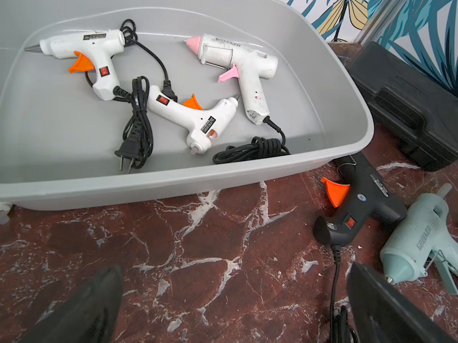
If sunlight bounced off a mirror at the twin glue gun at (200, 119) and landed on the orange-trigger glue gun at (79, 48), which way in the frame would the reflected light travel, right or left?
left
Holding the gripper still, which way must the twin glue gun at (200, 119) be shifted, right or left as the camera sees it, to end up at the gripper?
right
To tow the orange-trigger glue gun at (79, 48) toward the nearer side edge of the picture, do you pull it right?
no
